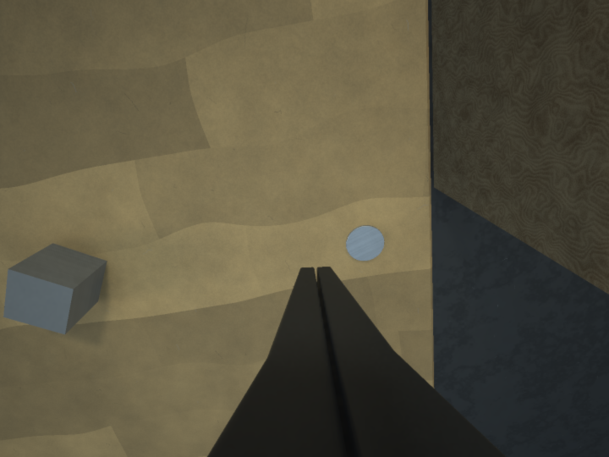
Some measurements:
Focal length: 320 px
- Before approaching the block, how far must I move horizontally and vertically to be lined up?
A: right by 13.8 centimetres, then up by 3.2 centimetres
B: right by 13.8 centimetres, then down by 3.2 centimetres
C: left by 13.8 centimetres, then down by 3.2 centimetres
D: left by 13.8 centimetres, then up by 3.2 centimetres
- C
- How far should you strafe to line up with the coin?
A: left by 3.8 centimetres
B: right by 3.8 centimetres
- B
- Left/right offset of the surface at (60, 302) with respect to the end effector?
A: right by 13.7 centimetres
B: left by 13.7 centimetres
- B
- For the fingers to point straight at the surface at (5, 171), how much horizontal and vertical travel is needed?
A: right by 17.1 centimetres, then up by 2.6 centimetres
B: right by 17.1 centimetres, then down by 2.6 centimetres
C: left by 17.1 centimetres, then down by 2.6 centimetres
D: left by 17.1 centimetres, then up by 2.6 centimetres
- D
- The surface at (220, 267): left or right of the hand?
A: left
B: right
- A
